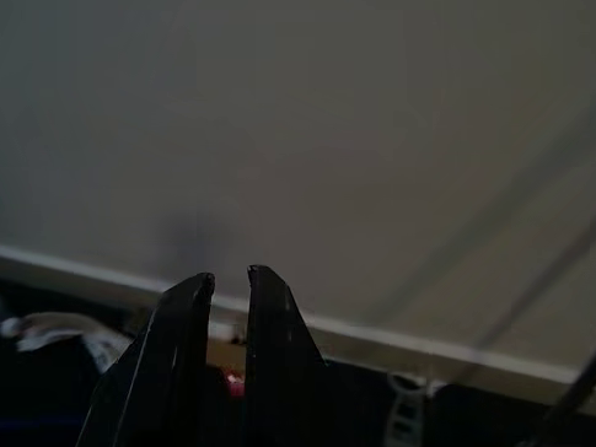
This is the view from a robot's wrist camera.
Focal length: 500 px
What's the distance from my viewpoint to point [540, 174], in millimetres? 444 mm.
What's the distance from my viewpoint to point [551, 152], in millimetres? 426 mm.
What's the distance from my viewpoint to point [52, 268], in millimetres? 715 mm.
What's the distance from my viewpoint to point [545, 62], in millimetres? 369 mm.
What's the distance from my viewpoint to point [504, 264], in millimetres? 535 mm.
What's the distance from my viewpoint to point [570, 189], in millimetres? 450 mm.
